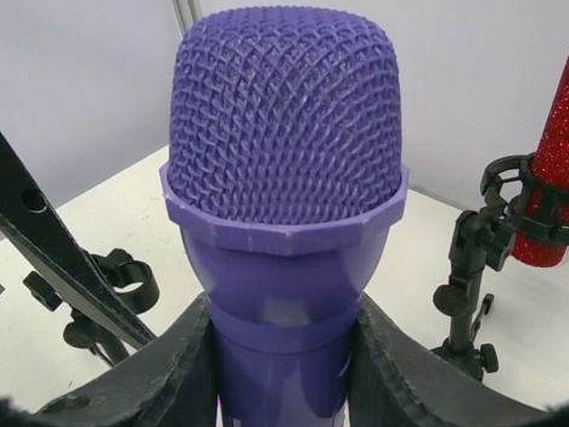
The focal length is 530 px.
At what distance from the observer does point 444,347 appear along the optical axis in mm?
387

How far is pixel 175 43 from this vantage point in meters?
0.84

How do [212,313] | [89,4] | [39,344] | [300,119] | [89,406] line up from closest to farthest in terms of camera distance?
[89,406] < [300,119] < [212,313] < [39,344] < [89,4]

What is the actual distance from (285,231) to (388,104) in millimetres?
31

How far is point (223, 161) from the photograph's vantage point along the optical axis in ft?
0.31

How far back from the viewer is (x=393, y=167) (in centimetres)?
10.1

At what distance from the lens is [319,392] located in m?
0.12

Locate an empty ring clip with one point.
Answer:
[120,284]

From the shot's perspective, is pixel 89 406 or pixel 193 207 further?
pixel 193 207

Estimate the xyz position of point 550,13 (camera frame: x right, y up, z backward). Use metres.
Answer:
(0.231, 0.173, -0.460)

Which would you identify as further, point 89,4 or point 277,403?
point 89,4

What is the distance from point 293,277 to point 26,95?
0.72 m

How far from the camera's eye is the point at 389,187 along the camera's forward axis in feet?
0.33

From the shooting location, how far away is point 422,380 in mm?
83

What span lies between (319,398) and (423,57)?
520mm

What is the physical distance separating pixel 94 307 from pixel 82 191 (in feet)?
2.19

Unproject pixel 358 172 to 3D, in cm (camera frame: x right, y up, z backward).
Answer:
(1.3, 0.8, -9.5)

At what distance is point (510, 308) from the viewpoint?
491 mm
